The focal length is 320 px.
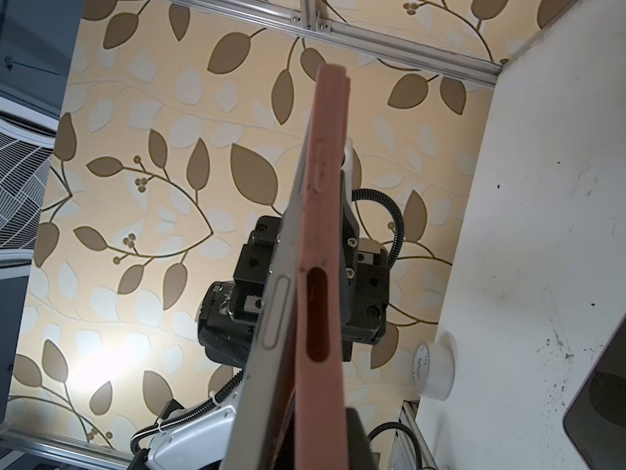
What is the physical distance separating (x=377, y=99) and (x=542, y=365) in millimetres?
596

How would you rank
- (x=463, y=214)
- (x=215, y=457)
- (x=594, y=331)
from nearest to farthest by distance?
(x=594, y=331) < (x=215, y=457) < (x=463, y=214)

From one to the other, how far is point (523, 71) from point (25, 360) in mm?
1214

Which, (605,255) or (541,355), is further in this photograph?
(541,355)

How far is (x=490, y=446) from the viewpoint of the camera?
1.320ft

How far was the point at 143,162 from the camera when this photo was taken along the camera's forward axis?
764 mm

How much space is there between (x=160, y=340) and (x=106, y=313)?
0.467ft

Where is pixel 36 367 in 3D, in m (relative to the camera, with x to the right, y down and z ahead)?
(-0.659, 0.298, 0.772)

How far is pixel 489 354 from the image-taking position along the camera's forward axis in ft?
1.484

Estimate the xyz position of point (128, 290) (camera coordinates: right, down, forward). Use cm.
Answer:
(-43.5, 12.5, 76.4)

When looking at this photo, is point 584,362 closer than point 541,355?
Yes

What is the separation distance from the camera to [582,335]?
30.6 cm

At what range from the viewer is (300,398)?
6.5cm

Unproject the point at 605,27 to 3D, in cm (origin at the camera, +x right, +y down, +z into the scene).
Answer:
(35.9, -23.8, 38.4)

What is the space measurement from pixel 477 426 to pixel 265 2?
0.862 m

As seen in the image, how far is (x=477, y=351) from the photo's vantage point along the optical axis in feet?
1.593

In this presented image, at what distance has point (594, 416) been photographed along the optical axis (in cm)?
26.4

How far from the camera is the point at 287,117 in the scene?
0.751m

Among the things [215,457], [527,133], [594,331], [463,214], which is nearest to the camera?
[594,331]

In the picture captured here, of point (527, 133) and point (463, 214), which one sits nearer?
point (527, 133)

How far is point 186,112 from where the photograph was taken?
0.760 m

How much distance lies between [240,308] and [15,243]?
2.381 m

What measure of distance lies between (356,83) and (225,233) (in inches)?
17.53
